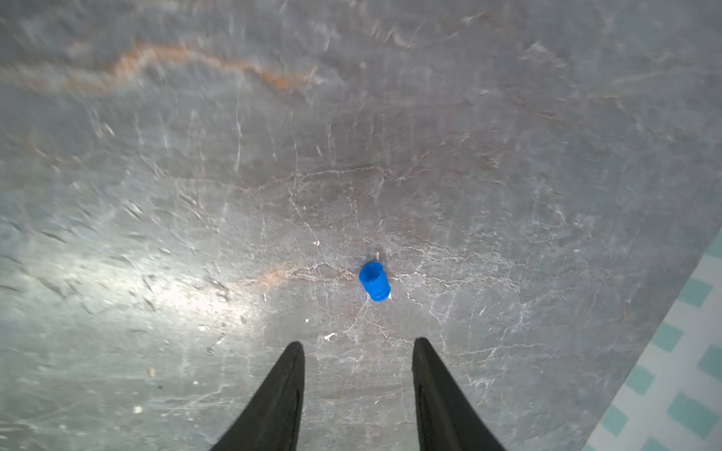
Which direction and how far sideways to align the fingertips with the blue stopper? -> 0.9 centimeters to the right
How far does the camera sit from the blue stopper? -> 15.4 centimeters
